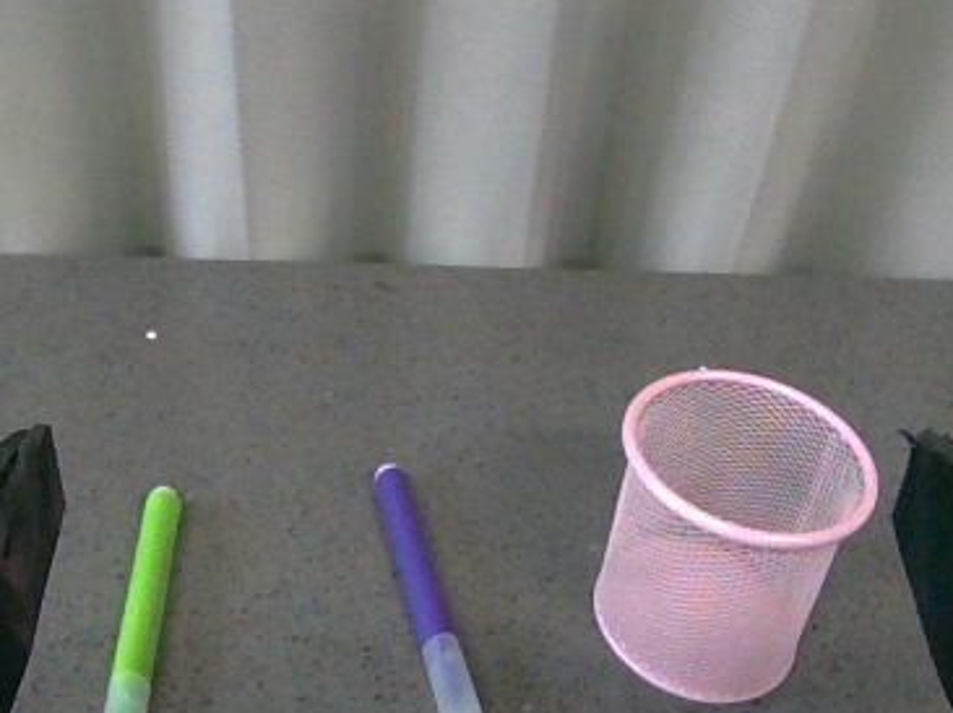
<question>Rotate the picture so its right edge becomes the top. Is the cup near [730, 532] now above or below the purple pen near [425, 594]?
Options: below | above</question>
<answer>above</answer>
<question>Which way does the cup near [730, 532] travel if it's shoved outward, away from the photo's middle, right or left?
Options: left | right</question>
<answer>right</answer>
